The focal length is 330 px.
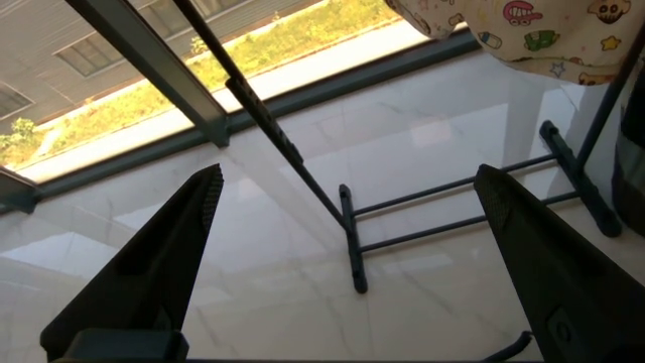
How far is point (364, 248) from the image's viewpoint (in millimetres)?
1117

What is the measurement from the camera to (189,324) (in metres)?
1.217

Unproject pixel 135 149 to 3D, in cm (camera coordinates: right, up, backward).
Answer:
(-101.2, 19.2, -182.2)

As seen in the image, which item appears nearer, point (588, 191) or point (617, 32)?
point (617, 32)

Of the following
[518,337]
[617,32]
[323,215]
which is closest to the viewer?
[617,32]

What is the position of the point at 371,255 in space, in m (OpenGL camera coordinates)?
(0.179, -0.241, -1.116)

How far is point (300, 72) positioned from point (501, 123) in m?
0.902

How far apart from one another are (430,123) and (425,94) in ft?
0.521

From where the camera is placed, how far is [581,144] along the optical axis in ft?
3.472

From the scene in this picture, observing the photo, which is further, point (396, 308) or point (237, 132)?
point (237, 132)

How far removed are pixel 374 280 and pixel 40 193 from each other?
2.113 meters

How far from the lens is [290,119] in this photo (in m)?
1.591

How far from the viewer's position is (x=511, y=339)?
86.5 centimetres

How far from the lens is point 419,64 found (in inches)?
56.83

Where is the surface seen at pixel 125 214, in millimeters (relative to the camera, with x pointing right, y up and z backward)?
(-978, -152, -1668)

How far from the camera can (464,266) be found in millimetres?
1004

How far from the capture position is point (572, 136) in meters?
1.083

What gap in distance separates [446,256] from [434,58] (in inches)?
34.45

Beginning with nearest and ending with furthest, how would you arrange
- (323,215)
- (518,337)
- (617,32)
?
(617,32) → (518,337) → (323,215)

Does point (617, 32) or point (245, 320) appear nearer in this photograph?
point (617, 32)

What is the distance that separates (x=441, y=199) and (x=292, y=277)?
0.589 m

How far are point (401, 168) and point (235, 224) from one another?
0.712 m

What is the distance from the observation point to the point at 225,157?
159.8cm
